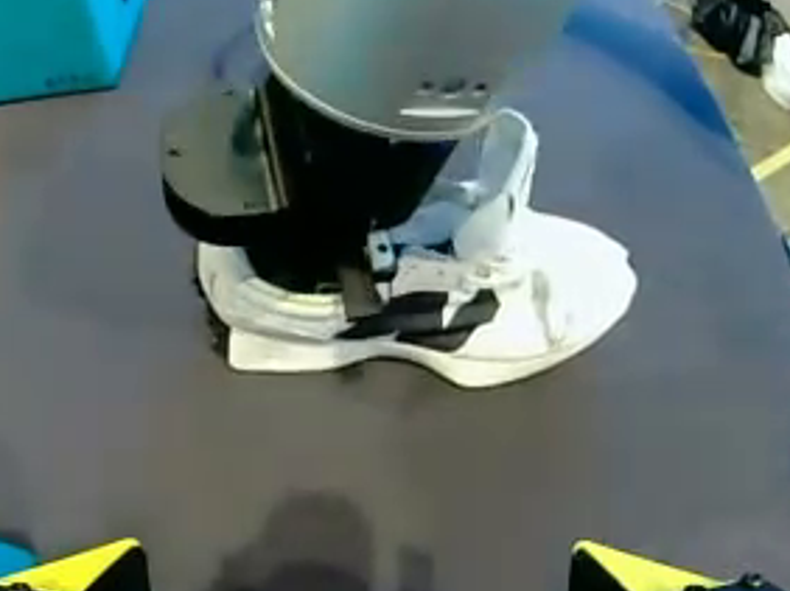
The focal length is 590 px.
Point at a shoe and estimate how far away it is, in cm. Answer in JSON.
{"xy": [500, 287], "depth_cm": 34.0}
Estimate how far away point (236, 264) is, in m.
0.339
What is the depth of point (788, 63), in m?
1.723
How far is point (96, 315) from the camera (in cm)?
39.6
